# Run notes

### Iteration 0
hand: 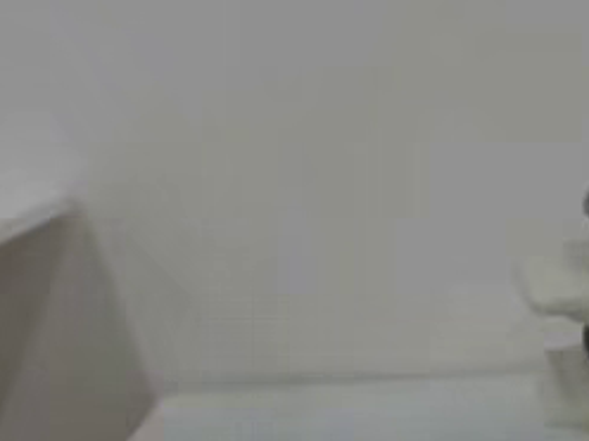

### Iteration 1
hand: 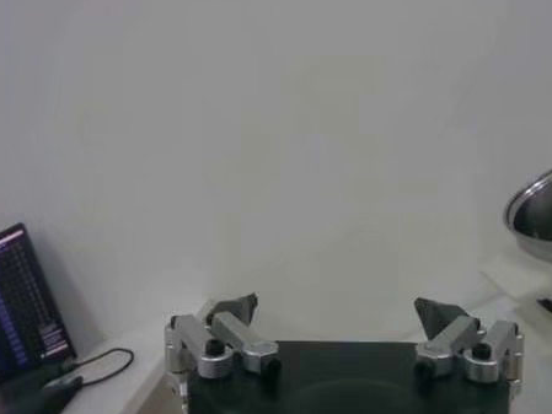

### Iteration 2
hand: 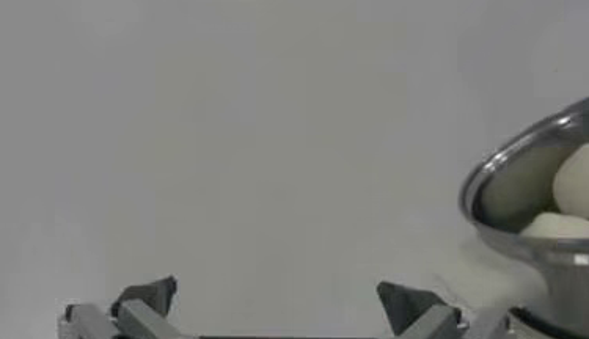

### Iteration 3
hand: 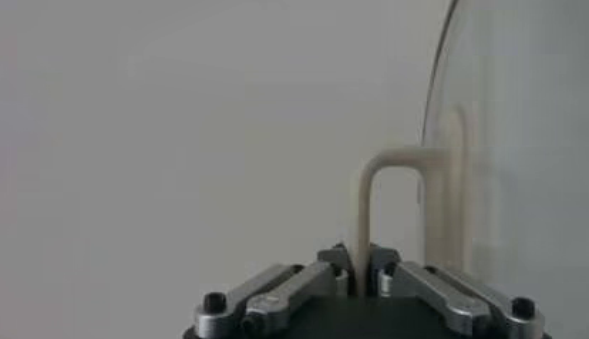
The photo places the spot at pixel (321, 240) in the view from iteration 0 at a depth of 74 centimeters.
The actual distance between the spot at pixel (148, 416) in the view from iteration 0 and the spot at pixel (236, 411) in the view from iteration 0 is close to 9 centimeters.
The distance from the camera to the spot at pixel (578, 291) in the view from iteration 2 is 30 centimeters.
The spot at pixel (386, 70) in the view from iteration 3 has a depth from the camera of 54 centimeters.
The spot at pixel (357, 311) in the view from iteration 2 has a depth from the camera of 71 centimeters.
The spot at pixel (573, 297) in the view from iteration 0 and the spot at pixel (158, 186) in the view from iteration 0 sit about 48 centimeters from each other.
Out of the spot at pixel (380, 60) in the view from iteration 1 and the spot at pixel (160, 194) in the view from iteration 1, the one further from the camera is the spot at pixel (160, 194) in the view from iteration 1.
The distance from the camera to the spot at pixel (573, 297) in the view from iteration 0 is 35 centimeters.
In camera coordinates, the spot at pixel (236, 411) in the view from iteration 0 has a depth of 72 centimeters.
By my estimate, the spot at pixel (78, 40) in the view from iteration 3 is 54 centimeters from the camera.
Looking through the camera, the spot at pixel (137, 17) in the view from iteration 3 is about 53 centimeters away.
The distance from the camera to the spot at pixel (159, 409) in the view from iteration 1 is 73 centimeters.
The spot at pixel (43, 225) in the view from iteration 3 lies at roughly 58 centimeters from the camera.
